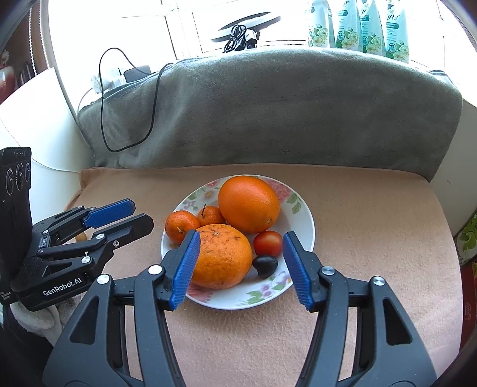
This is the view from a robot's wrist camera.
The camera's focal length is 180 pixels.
1. Let me know whether the dark plum-like fruit exceeds 50 mm in width. Answer yes or no.
no
2. From the dark plum-like fruit located at (264, 265), how far is the small red tomato located at (267, 243), in millimeters? Just the number.
26
3. What distance is there between the grey plush blanket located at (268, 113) and the rough speckled orange located at (222, 260), in millimeters? Just the number.
185
4. Where along the depth axis is the large smooth orange located at (249, 204), counting from the camera, in millimeters? Just the number.
189
